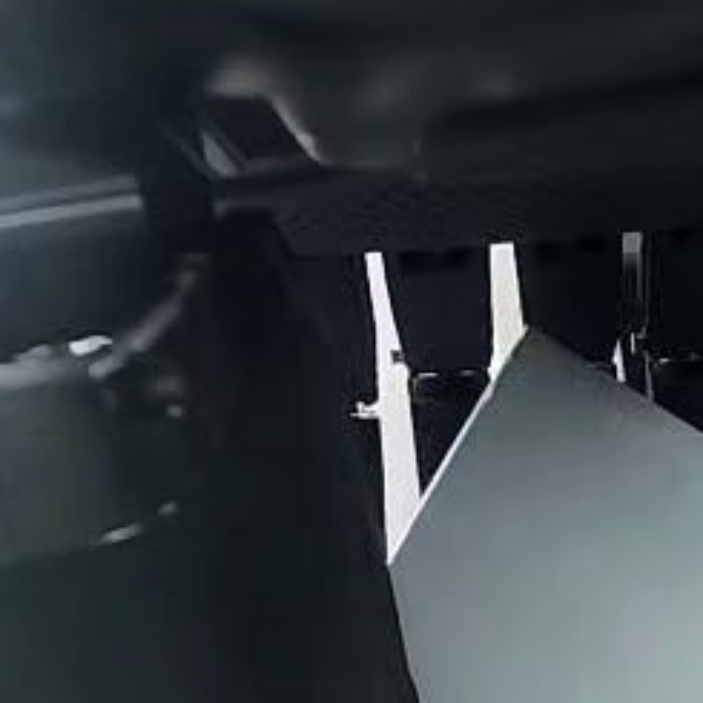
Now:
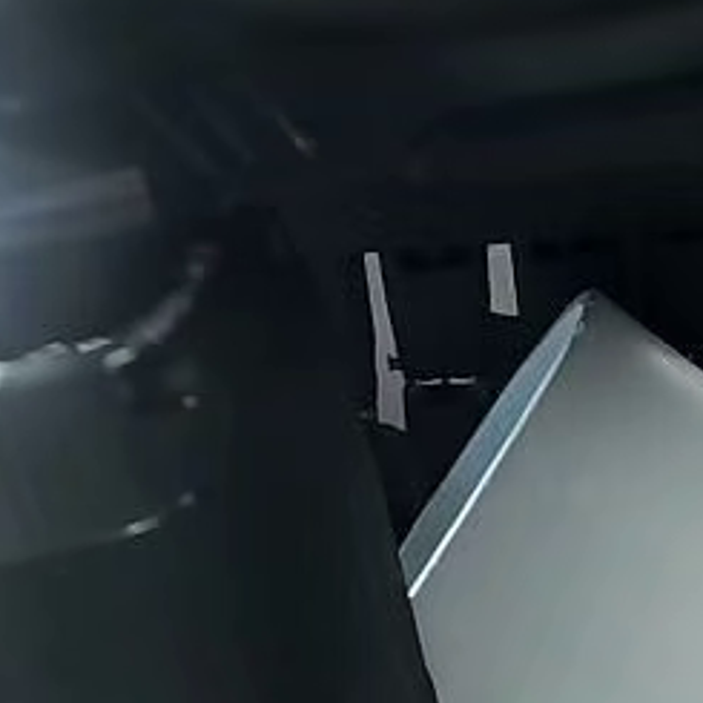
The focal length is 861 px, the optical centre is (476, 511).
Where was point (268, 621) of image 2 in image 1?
on the gripper
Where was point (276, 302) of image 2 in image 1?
on the gripper
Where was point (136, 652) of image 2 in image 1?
on the gripper
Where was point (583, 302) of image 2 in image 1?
moved
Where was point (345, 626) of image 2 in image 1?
on the gripper
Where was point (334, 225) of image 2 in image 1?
on the gripper
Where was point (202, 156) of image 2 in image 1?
on the gripper
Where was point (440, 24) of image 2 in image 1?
on the gripper
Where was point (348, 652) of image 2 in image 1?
on the gripper
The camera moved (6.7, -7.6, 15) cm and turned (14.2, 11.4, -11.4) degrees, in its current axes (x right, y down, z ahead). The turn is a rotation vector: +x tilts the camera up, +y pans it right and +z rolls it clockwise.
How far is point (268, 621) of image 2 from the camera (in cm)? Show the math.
Same point in image 1: it moves with the camera, so can't triangulate
Depth ≈ 6.0 cm
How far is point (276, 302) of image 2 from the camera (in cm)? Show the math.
Same point in image 1: it moves with the camera, so can't triangulate
Depth ≈ 6.0 cm
